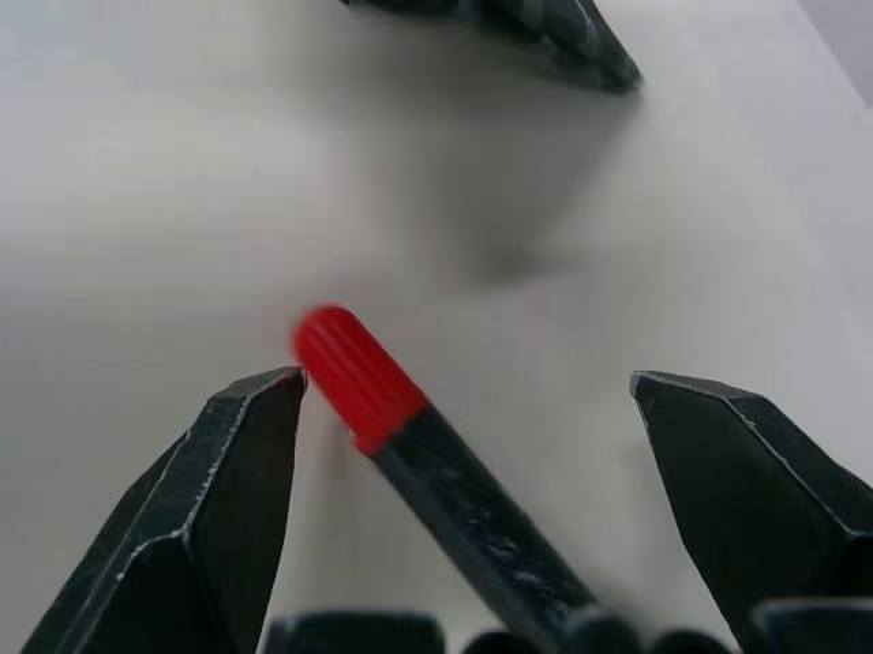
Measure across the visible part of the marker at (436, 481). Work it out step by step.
True span ≈ 1.6 cm
Endpoints: (408, 505), (471, 453)
Span in pixels = sqrt((471 - 408)^2 + (505 - 453)^2) = 82 px
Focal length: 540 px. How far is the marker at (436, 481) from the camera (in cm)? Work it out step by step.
Distance from the camera = focal length * true span / span in pixels = 540 * 1.6 / 82 = 10.5 cm
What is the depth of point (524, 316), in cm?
14.3
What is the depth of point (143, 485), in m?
0.062
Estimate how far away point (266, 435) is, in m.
0.079
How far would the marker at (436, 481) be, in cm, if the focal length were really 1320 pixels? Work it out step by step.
Distance from the camera = focal length * true span / span in pixels = 1320 * 1.6 / 82 = 25.8 cm
